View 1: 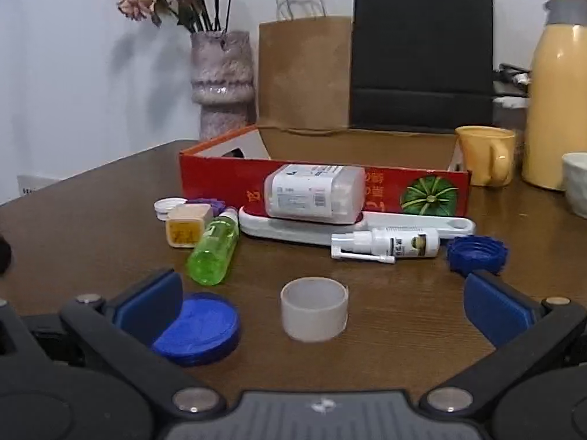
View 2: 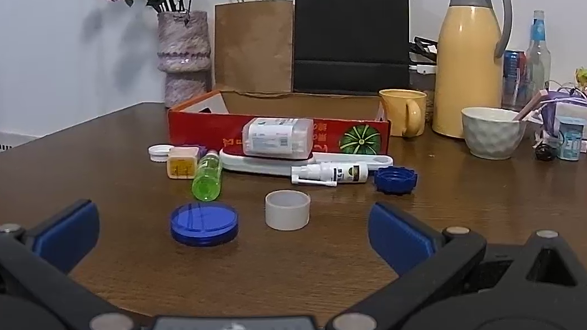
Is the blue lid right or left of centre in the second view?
left
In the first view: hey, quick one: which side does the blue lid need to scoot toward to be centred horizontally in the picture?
right
